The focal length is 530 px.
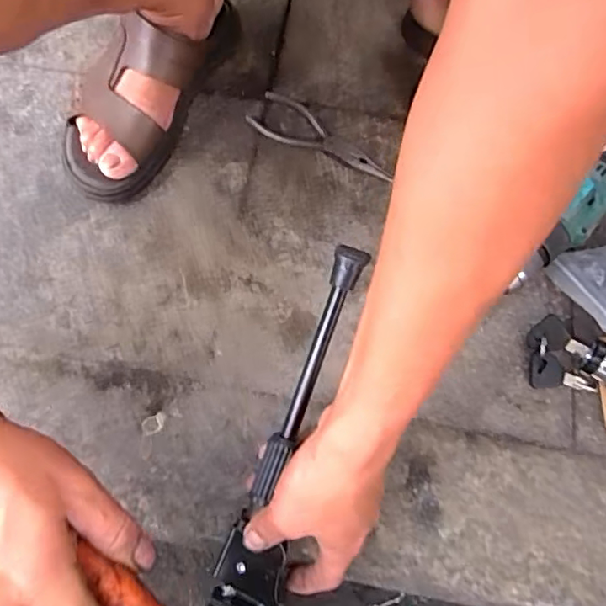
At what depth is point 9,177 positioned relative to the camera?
501 mm

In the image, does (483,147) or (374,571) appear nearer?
(483,147)

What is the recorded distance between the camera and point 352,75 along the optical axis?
55.1cm

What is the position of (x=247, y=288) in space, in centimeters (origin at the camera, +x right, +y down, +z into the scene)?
(-5.1, -1.4, 47.2)

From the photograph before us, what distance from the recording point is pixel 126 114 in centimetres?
47.6

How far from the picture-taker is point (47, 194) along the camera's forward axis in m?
0.494

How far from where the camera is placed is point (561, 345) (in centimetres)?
44.4

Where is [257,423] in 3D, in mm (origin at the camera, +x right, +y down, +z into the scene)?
(-38, 98, 431)

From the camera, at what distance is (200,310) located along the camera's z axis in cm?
46.2

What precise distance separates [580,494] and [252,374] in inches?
10.68

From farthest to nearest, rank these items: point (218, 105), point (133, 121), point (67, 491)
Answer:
point (218, 105), point (133, 121), point (67, 491)

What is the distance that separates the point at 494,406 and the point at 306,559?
0.633 feet

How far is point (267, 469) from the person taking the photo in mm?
380

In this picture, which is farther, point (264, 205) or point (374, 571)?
point (264, 205)

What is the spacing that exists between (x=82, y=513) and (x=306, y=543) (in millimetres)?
195

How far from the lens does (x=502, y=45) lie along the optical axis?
0.190 meters

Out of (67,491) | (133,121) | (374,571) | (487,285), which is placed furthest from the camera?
(133,121)

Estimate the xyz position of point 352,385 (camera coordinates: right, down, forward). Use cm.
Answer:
(2.6, 4.5, 29.6)

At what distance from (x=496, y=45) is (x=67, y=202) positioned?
42.0 centimetres

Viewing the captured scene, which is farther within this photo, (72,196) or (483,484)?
(72,196)

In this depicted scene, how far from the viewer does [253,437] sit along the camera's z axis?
427mm

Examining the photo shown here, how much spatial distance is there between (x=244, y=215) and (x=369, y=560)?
0.310m

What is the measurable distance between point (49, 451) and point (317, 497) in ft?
0.495
